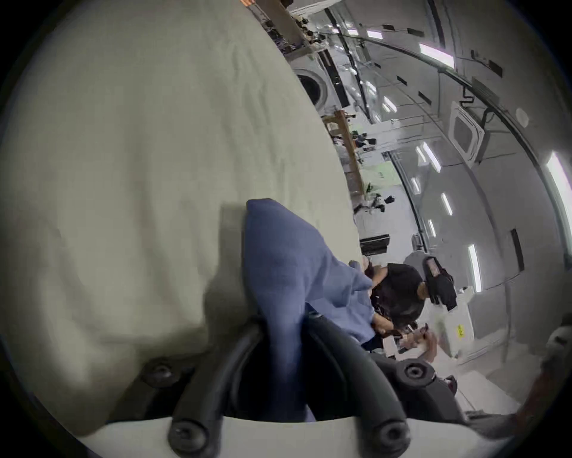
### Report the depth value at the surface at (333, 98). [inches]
roughly 44.1 inches

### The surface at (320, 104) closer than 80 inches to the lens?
yep

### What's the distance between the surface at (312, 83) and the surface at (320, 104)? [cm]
roughly 20.6 centimeters

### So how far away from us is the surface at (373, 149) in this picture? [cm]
roughly 602.0 centimeters

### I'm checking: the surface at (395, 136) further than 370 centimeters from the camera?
yep

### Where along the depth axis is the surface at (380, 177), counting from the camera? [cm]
roughly 481.8 centimeters

